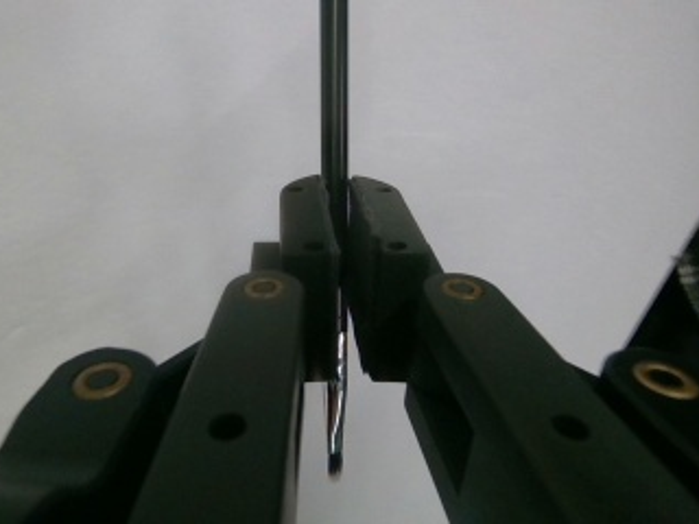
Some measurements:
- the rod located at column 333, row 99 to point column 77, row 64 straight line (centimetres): 10
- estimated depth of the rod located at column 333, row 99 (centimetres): 9
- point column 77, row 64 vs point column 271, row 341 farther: point column 77, row 64
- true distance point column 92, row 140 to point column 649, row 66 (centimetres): 26
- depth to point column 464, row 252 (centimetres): 19
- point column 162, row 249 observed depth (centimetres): 14
